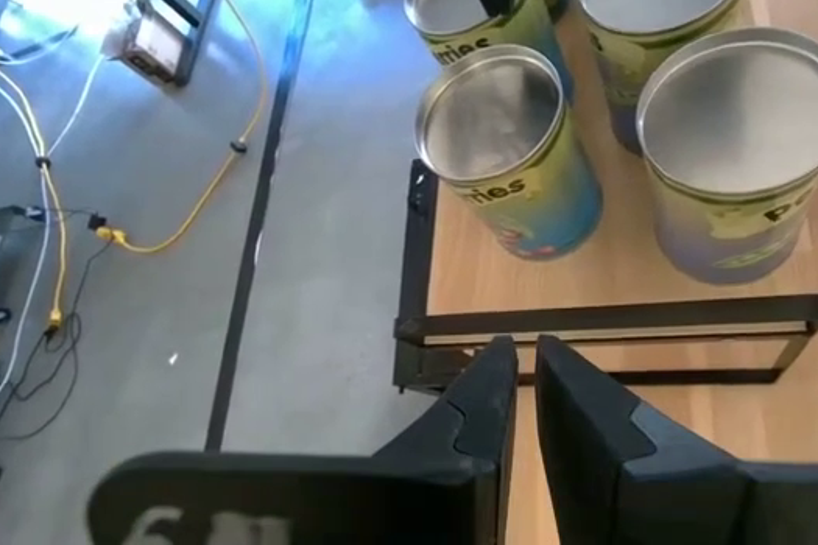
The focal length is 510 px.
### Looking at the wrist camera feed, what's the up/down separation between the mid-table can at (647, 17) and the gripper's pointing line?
Roughly 0.082 m up.

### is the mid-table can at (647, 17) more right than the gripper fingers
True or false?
true

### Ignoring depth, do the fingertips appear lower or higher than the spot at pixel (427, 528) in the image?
In the image, the fingertips appear higher than the spot at pixel (427, 528).

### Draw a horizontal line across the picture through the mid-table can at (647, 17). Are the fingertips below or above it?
In the picture, the fingertips are below the mid-table can at (647, 17).

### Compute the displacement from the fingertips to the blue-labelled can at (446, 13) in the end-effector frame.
0.026 m to the left, 0.090 m up and 0.180 m forward in the gripper frame.

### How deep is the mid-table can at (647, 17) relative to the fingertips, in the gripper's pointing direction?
0.131 m from the fingertips.

